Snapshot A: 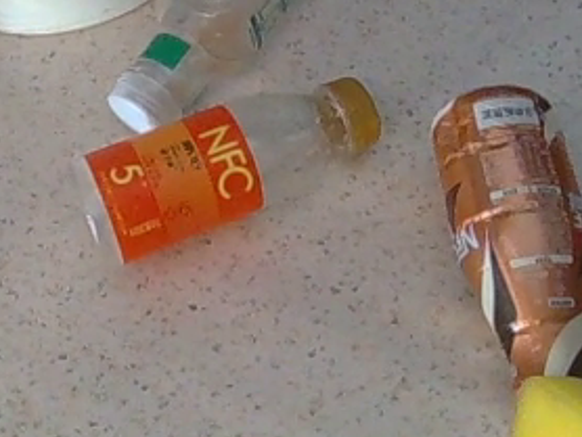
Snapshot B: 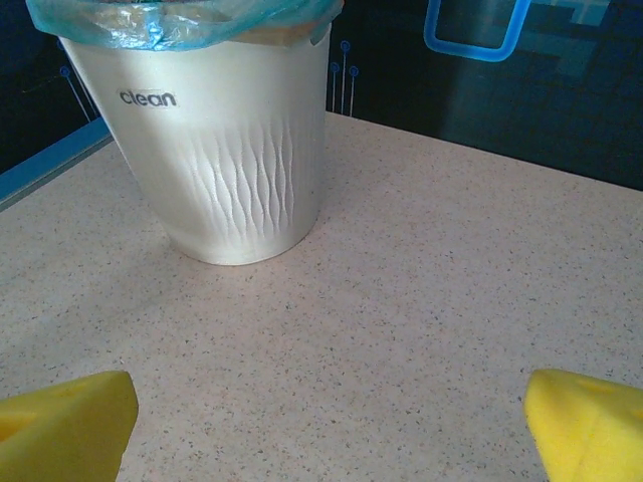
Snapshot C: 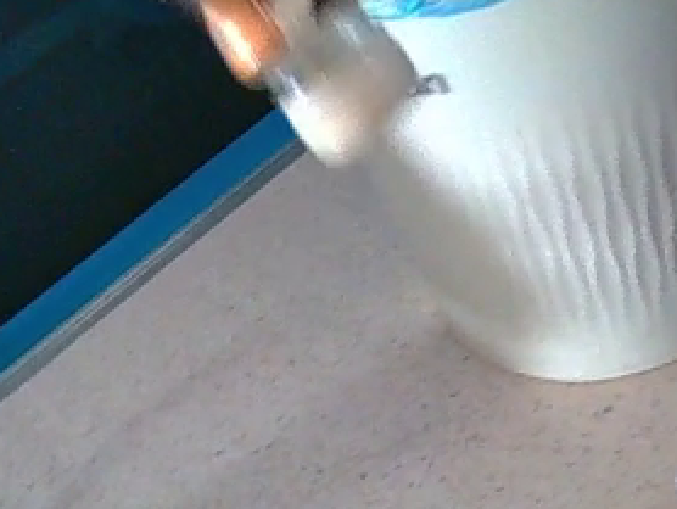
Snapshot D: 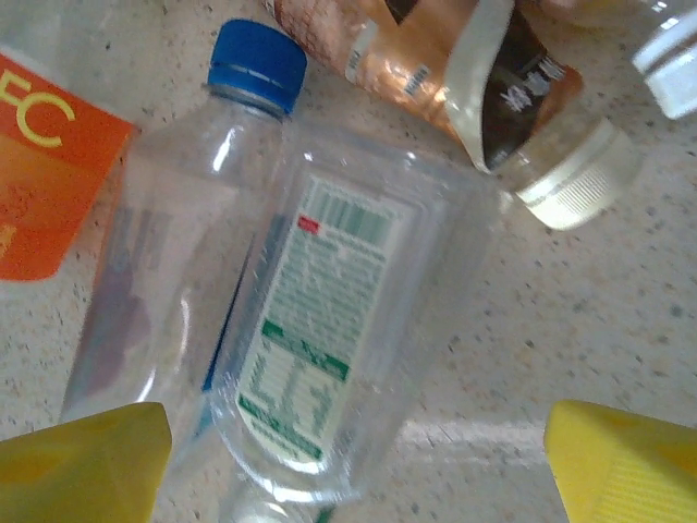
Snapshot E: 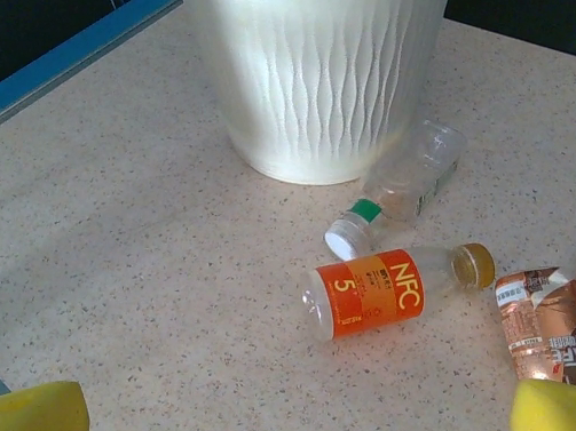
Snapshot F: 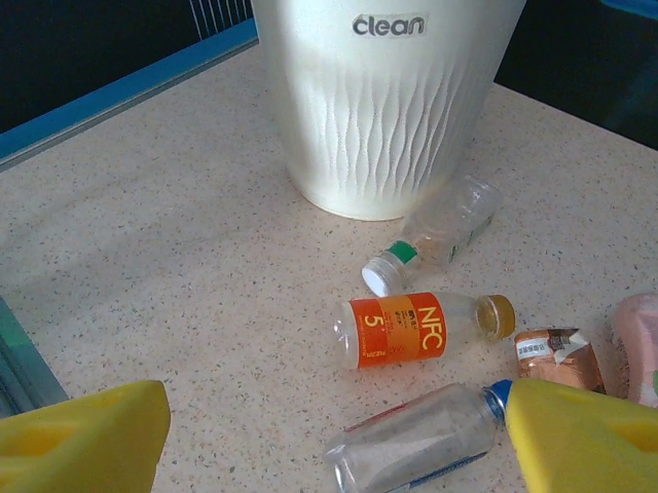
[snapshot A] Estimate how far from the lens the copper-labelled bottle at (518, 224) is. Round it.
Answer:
about 37cm
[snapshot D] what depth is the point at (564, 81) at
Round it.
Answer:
about 11cm
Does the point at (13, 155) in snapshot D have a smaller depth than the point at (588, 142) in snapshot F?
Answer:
yes
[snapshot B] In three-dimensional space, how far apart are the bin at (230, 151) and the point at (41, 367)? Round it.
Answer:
about 30cm
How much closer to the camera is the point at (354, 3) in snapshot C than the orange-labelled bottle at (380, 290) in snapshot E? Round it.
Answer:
12cm
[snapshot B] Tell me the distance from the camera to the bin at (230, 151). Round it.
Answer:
about 36cm
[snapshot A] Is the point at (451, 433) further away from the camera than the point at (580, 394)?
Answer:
yes
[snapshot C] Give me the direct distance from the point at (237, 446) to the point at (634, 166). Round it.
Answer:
about 32cm
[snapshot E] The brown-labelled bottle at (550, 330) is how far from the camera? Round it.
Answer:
about 31cm
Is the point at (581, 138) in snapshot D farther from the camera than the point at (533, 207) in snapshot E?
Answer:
no
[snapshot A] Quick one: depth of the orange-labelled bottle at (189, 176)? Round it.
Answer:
about 39cm
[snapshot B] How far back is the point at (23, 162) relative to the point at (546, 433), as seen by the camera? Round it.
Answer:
about 58cm
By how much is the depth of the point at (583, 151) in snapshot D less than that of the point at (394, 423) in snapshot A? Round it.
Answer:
28cm
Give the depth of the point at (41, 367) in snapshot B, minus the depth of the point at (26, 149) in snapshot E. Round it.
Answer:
-15cm
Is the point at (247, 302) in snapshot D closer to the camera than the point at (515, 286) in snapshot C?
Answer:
yes
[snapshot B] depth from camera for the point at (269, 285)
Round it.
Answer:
about 47cm
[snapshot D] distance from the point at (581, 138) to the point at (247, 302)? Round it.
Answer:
about 10cm
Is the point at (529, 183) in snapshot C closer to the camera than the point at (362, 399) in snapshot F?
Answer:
no
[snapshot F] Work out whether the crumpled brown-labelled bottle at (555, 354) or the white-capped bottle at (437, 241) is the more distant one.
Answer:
the white-capped bottle
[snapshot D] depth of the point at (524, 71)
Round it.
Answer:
about 11cm
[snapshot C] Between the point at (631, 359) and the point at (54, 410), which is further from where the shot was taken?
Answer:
the point at (54, 410)
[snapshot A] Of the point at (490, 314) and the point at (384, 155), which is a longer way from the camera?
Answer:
the point at (384, 155)
